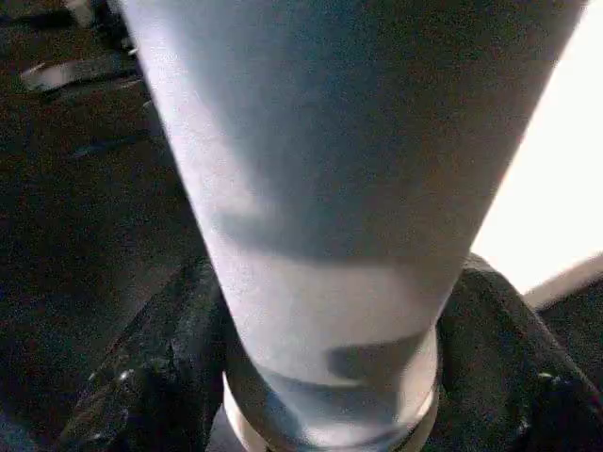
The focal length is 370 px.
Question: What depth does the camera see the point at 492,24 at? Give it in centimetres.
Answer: Close to 3.3 cm.

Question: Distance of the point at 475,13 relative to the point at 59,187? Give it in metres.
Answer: roughly 0.240 m

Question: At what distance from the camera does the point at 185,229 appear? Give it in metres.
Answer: It's 0.195 m away.

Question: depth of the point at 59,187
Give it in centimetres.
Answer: Depth: 21.4 cm.

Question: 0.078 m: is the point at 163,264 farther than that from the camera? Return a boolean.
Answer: True

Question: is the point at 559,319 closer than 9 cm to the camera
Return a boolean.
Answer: False

